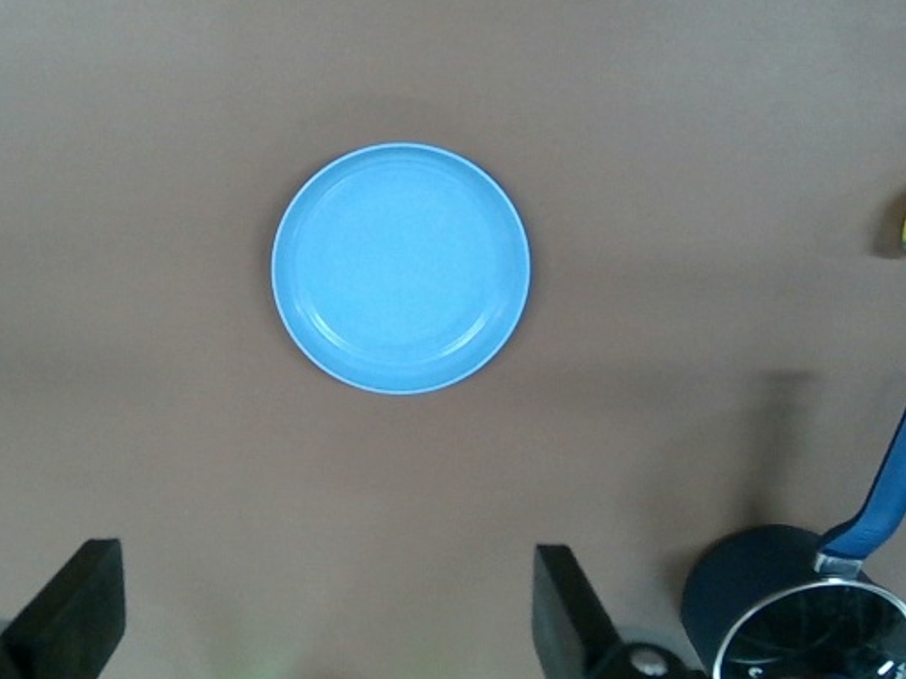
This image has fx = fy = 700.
- Is the blue plate located at <402, 269> beyond where the jaws end up after a 300 millimetres advance along their pointing direction?
- yes
- What lateral offset do the fingertips have to make up to be aligned with the blue plate located at <402, 269>?
- Roughly 32 millimetres to the right for the blue plate located at <402, 269>.
